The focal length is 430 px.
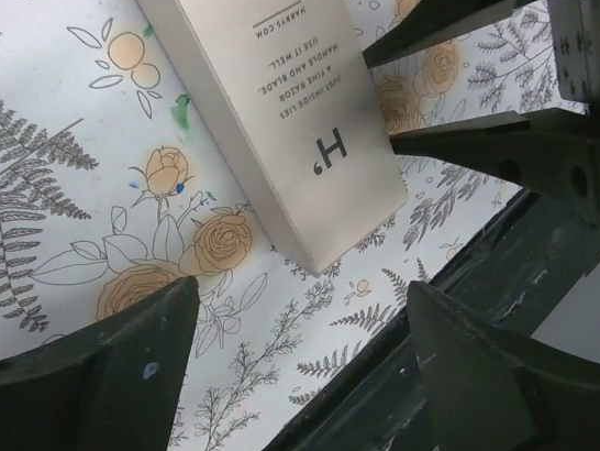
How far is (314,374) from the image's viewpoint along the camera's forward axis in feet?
0.790

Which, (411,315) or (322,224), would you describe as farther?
(322,224)

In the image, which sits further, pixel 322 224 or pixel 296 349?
pixel 296 349

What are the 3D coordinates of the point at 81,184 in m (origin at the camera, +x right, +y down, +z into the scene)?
(-0.077, -0.015, 0.153)

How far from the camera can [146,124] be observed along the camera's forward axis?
16.0 centimetres

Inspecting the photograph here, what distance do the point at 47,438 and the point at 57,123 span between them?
11.3cm

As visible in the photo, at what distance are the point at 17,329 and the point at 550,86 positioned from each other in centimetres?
32.5

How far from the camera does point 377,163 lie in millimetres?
176

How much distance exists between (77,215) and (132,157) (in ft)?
0.093

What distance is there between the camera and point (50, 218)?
0.495 ft

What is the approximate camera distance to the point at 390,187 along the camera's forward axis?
0.603 feet

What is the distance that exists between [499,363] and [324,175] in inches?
3.93

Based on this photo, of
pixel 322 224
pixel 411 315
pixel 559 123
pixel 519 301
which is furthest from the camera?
pixel 519 301

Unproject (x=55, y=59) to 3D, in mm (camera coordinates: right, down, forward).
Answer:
(-79, -53, 140)

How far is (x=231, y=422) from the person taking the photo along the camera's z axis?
8.59 inches

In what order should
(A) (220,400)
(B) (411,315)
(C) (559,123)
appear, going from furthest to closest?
1. (A) (220,400)
2. (B) (411,315)
3. (C) (559,123)

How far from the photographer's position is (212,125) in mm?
163

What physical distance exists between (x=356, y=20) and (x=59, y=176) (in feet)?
0.456

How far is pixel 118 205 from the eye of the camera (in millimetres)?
162

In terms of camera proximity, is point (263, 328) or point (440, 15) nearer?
point (440, 15)

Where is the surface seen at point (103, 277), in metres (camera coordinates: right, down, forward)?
(-0.076, 0.020, 0.166)

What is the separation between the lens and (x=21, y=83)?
0.137m

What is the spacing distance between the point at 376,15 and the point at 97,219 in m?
0.150
